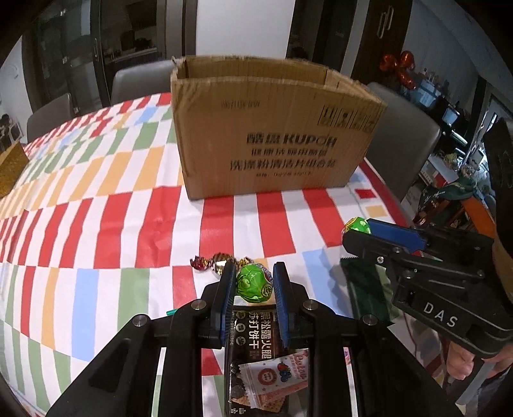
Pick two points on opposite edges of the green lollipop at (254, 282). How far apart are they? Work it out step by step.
Actual size ≈ 2.4 cm
Edges: (254, 263), (254, 302)
Apparent size = 302 − 263 = 39 px
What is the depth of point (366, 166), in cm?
33.3
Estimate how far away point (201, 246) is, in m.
0.205
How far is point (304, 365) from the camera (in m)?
0.124
